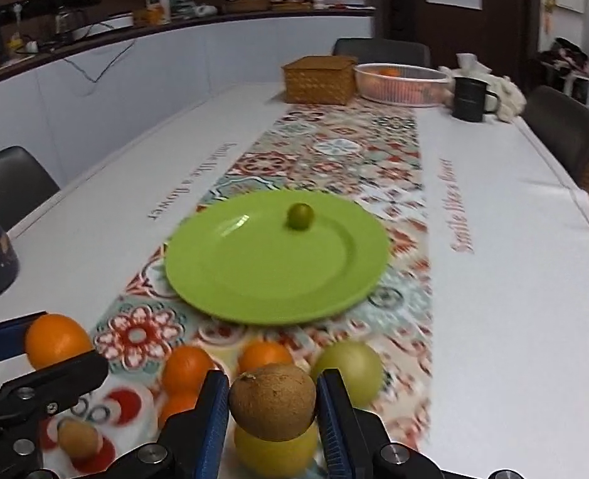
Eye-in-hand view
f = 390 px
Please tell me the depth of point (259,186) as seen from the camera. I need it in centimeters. Approx. 53.0 centimeters.
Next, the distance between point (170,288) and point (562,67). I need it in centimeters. Approx. 210.8 centimeters.
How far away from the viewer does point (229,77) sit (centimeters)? Approx. 198.3 centimeters.
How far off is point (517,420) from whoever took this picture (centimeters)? Approx. 21.9 centimeters.
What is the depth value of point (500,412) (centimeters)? Approx. 22.7 centimeters.
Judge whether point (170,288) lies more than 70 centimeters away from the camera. No.
